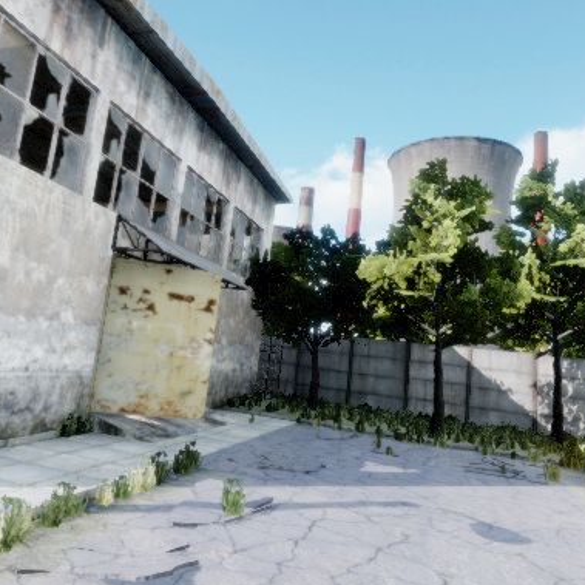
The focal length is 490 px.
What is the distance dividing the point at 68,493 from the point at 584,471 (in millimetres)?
14617

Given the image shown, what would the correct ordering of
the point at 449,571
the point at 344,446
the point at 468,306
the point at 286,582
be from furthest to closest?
the point at 468,306 → the point at 344,446 → the point at 449,571 → the point at 286,582

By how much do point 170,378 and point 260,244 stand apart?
11490 millimetres

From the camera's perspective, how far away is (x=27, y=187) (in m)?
9.45

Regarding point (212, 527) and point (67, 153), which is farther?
point (67, 153)

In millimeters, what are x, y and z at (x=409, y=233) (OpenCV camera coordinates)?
(4643, -2413, 20127)

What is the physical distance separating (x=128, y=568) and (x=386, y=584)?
2.72 metres

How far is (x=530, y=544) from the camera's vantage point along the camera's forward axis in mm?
7645

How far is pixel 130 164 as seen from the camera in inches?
851

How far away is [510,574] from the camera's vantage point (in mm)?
6323

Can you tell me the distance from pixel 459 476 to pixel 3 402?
1009 cm

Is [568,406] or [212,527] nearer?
[212,527]

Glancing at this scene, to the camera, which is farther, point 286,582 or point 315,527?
point 315,527

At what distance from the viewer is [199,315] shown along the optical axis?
12939mm

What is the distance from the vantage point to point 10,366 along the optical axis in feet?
30.9

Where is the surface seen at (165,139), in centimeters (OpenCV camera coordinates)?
(-380, -458, 1428)

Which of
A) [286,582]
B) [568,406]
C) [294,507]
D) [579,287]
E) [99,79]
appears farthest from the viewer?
[568,406]

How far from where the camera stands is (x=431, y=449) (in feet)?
50.7

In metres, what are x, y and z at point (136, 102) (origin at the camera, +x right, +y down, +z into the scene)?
(-4.20, -5.11, 12.73)

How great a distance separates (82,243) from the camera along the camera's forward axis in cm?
1115

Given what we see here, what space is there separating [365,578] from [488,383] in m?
21.3

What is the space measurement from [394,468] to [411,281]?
7.90 meters

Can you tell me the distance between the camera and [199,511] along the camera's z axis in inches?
273
